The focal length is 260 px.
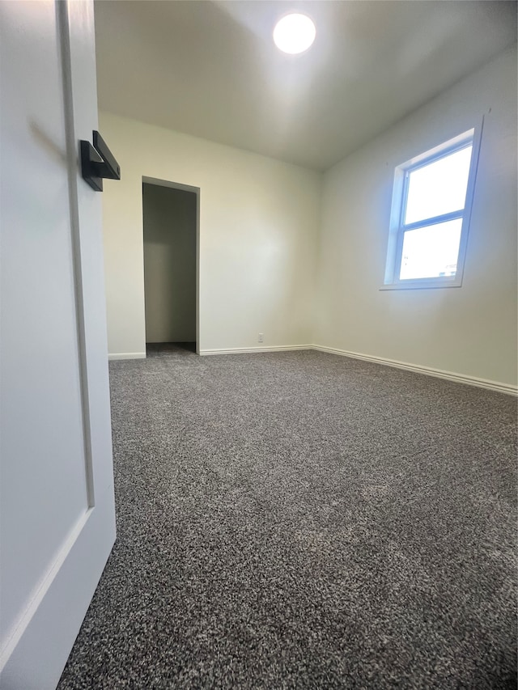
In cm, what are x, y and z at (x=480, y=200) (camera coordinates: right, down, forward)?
(192, -126, 223)

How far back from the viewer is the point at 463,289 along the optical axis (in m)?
2.38

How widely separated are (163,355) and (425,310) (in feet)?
10.2

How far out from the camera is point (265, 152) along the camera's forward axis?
11.1 feet

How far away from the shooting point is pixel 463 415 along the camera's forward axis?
1.63 meters

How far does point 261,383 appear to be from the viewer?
2191 millimetres

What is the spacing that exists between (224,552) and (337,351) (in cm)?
333

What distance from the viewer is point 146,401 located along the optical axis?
1.71 metres

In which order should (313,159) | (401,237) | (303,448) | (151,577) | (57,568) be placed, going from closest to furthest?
(57,568) → (151,577) → (303,448) → (401,237) → (313,159)

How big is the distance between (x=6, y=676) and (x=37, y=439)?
25cm

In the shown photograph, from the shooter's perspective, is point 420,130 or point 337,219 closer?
point 420,130

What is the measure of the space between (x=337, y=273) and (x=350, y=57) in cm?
211

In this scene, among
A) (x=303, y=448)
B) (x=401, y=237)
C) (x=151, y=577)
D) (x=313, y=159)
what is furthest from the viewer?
(x=313, y=159)

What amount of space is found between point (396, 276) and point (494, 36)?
6.17 ft

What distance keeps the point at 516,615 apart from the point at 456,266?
2.65m

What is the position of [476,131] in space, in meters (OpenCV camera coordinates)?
(1.89, -1.86, 2.23)

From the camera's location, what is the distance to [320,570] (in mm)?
638

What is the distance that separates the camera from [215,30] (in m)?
1.91

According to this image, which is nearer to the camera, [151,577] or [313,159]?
[151,577]

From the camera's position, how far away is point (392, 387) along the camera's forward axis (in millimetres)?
2193

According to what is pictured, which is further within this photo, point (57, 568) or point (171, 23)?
point (171, 23)

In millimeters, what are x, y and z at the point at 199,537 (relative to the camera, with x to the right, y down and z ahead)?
(-167, 541, 721)

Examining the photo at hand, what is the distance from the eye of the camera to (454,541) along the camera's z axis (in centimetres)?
74
